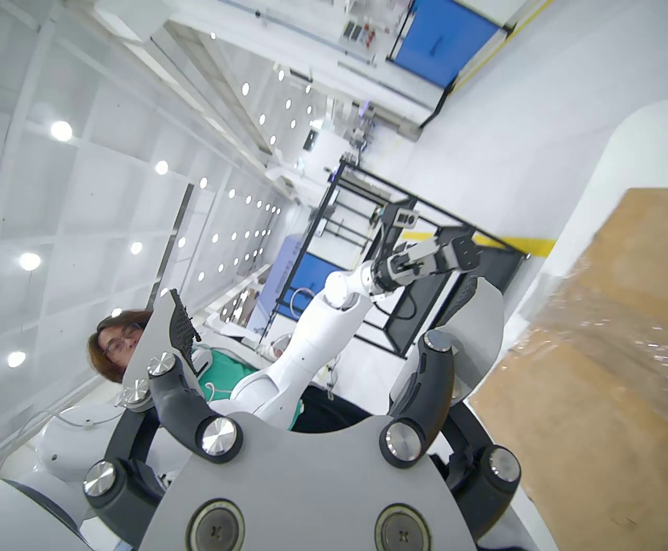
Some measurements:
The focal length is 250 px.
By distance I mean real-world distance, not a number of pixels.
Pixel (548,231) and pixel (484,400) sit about 4.5 feet from each other.
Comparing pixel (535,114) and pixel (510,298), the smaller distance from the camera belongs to pixel (510,298).
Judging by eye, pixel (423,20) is 8.7 feet from the camera.
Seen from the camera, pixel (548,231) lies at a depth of 3.7 feet.
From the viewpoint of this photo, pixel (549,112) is 4.5 feet away.
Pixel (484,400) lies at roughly 0.7 feet from the camera.
